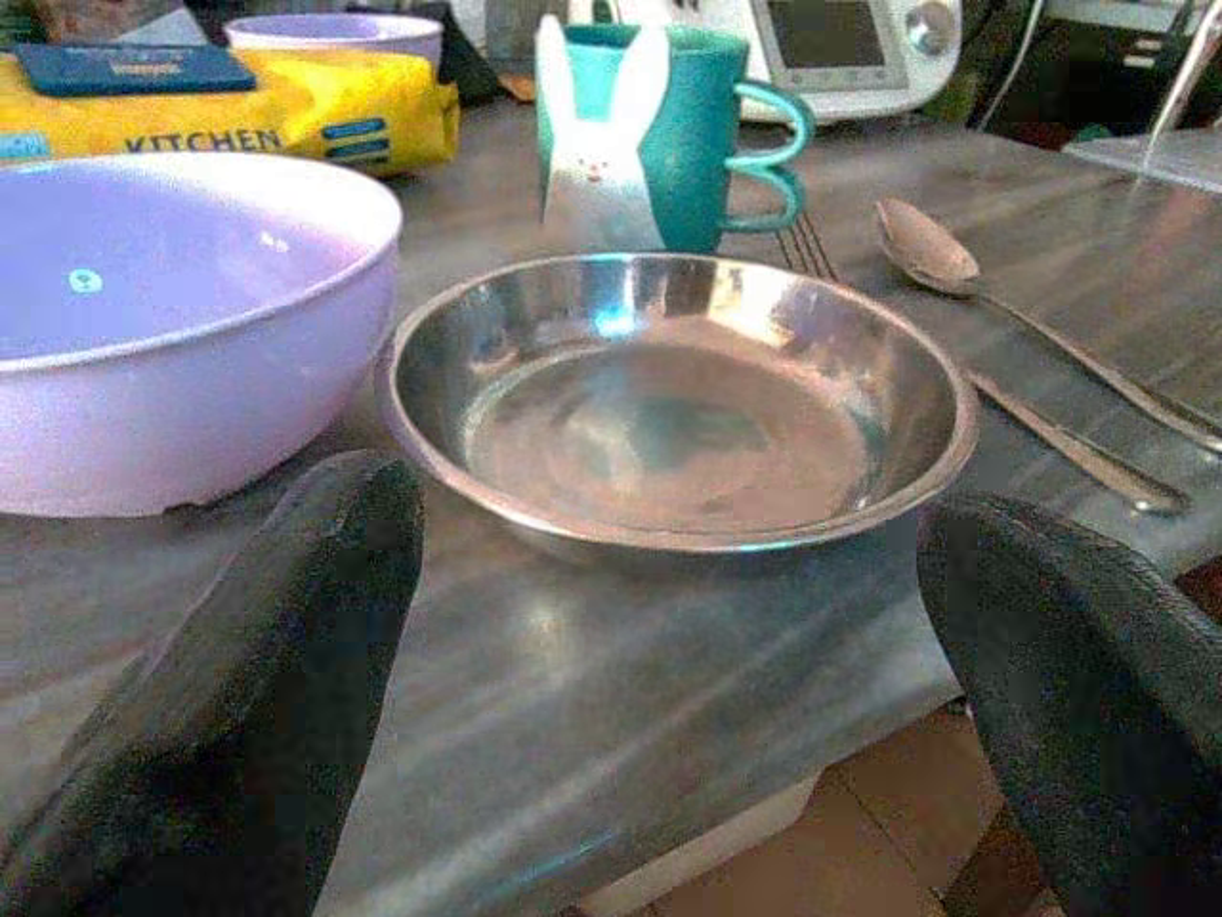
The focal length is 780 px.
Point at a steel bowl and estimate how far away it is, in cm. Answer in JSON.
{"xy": [646, 402], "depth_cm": 23.8}
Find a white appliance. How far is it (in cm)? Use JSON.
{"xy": [863, 58], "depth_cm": 54.6}
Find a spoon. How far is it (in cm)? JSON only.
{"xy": [919, 243], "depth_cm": 34.4}
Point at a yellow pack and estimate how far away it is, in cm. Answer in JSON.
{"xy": [371, 113], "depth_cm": 37.4}
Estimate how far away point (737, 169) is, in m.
0.29
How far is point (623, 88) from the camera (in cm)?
26.4
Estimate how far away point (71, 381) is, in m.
0.14
